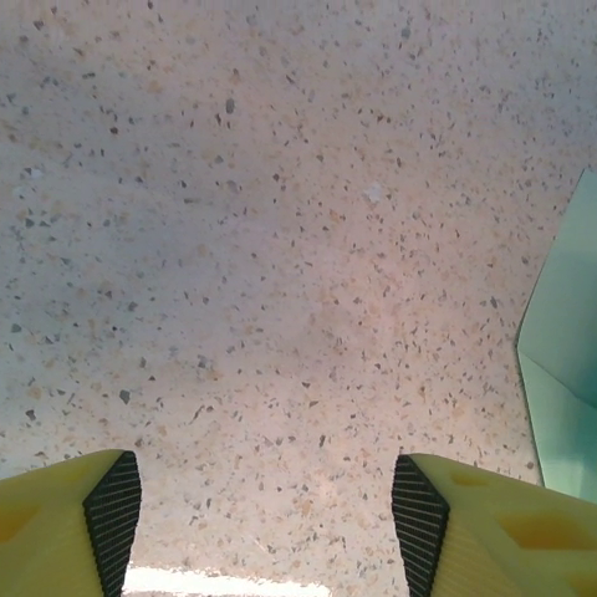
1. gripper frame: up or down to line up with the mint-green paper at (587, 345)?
Move the gripper down.
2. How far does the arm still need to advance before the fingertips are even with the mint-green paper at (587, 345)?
Something like 12.7 centimetres.
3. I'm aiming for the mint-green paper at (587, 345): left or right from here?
I'm going with right.
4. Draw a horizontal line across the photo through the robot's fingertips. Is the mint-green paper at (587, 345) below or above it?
The mint-green paper at (587, 345) appears above the robot's fingertips in the photo.
